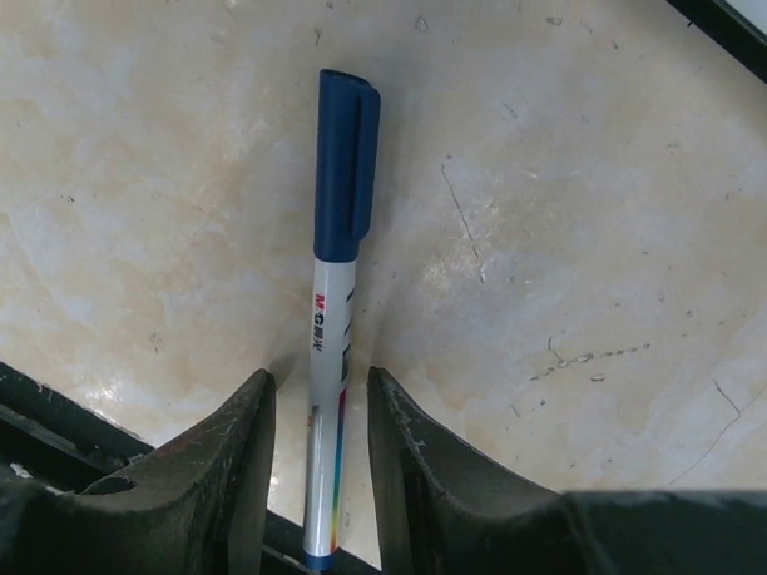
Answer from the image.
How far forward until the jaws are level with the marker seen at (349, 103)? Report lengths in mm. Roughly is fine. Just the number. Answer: 27
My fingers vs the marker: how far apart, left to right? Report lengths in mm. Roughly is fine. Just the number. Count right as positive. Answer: 7
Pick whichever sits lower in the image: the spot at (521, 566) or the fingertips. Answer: the spot at (521, 566)
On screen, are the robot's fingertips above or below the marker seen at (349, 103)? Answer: below
